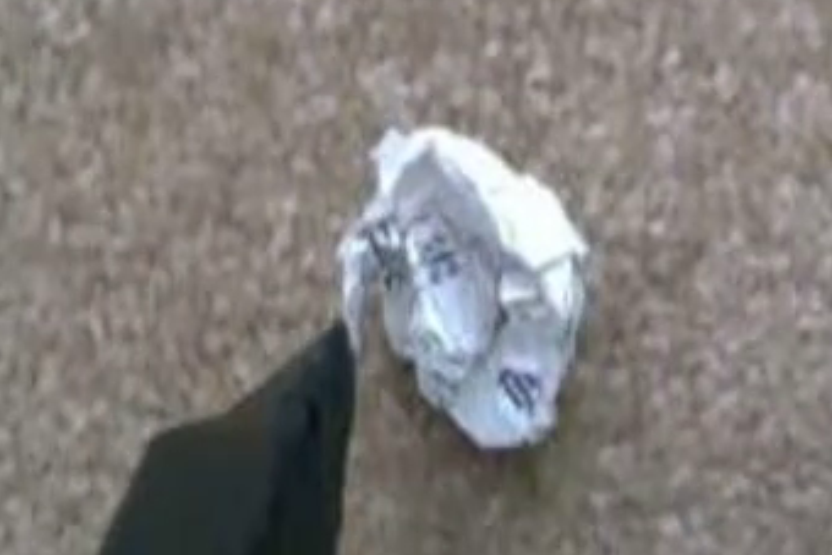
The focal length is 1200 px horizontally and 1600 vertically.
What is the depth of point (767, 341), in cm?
15.8
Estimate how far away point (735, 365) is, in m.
0.16
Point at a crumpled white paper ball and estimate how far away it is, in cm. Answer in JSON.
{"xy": [468, 279], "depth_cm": 14.8}
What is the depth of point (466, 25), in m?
0.17
